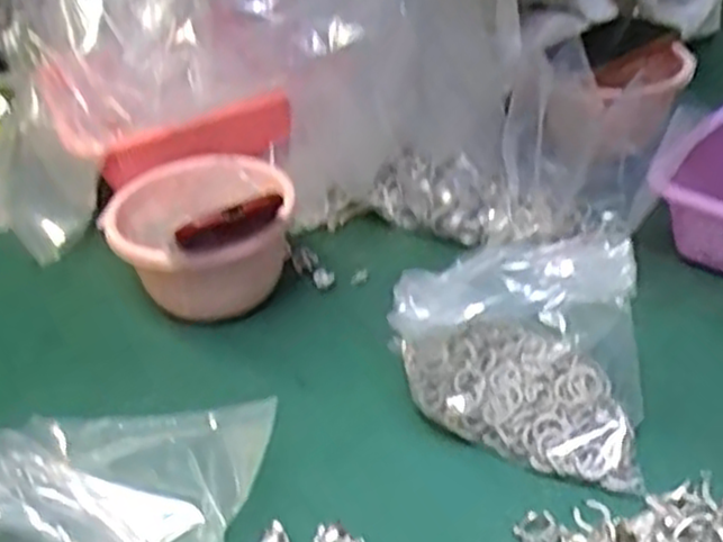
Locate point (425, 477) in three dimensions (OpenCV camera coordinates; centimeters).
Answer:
(4.2, 13.6, 56.3)

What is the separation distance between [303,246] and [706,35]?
0.583 m

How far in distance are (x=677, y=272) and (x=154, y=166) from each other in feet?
1.446

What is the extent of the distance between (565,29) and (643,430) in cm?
44.5

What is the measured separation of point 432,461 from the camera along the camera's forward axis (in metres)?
0.570

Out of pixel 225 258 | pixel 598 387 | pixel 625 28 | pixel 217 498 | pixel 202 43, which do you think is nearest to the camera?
pixel 217 498

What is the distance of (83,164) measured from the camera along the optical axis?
77.2cm

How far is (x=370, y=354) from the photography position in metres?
0.637

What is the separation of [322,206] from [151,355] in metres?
0.209

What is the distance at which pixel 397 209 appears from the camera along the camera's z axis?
2.590 feet

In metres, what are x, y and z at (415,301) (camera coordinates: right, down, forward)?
(0.031, 0.017, 0.484)

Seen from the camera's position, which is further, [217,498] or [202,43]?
[202,43]

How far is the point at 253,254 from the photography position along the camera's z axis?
0.631m

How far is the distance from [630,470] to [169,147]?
481mm

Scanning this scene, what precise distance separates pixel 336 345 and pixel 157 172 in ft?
0.702

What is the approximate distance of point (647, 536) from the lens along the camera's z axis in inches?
18.78

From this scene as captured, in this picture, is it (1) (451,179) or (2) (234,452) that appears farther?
(1) (451,179)

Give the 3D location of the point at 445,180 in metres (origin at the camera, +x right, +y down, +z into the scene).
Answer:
(0.076, -0.082, 0.771)

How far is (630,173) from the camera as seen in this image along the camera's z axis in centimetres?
73.2

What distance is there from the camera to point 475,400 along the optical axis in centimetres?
56.4

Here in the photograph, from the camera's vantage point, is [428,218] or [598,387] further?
[428,218]

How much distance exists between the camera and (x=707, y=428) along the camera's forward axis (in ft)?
1.903

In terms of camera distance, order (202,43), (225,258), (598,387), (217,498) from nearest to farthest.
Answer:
(217,498)
(598,387)
(225,258)
(202,43)
